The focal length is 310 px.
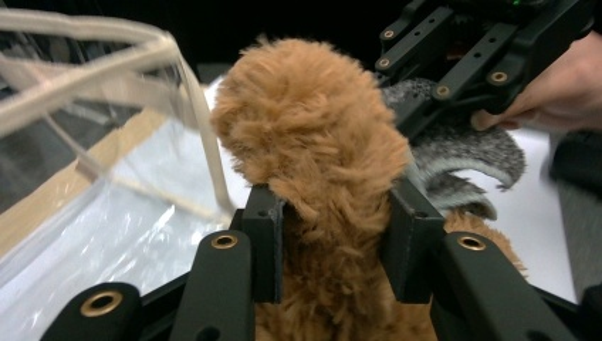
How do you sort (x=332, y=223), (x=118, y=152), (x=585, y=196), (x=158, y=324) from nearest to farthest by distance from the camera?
(x=158, y=324) → (x=332, y=223) → (x=585, y=196) → (x=118, y=152)

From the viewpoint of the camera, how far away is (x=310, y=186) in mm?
85

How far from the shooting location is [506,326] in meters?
0.046

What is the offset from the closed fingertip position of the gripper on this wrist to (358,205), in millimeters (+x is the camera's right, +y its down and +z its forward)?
(6, 2, -29)

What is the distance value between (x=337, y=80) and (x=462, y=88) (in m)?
0.076

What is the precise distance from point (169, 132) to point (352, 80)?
396 mm

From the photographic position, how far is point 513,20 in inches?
5.73

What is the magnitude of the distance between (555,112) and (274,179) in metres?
0.196

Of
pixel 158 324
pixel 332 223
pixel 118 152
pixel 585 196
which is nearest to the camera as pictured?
pixel 158 324

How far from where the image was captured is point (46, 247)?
0.310 m

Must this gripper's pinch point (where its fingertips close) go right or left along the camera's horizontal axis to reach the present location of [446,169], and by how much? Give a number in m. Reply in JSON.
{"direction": "right", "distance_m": 0.057}

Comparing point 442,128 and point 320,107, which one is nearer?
point 320,107

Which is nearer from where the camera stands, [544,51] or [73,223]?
[544,51]

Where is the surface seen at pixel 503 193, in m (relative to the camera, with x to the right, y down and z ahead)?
(0.216, 0.025, 0.327)

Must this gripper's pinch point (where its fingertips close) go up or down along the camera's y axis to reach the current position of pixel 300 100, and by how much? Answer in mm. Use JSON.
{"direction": "up", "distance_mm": 28}

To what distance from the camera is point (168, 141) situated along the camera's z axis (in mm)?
419

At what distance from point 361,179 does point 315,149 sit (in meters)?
0.015

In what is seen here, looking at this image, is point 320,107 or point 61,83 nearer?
point 320,107

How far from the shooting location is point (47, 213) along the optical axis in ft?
1.115

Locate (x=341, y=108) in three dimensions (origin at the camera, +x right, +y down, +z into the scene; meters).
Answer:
(0.011, -0.017, 0.087)

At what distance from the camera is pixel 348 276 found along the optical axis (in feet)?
0.296

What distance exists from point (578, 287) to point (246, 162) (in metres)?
0.316

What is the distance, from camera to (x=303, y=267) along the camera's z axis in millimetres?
94

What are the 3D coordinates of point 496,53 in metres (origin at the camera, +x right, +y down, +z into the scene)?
(0.090, -0.054, 0.141)

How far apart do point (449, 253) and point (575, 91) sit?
0.564 ft

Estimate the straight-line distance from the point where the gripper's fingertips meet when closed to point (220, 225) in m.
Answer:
0.227

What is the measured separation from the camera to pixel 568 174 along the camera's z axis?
0.310 metres
